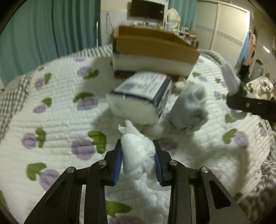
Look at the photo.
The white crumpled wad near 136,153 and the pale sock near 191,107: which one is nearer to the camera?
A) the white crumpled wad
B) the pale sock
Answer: A)
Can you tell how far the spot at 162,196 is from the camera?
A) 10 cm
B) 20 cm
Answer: A)
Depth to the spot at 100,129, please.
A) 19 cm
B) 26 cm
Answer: A)
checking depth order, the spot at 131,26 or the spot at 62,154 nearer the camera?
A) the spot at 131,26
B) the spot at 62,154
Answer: B)
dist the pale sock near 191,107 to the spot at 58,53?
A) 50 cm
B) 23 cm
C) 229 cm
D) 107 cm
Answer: C)
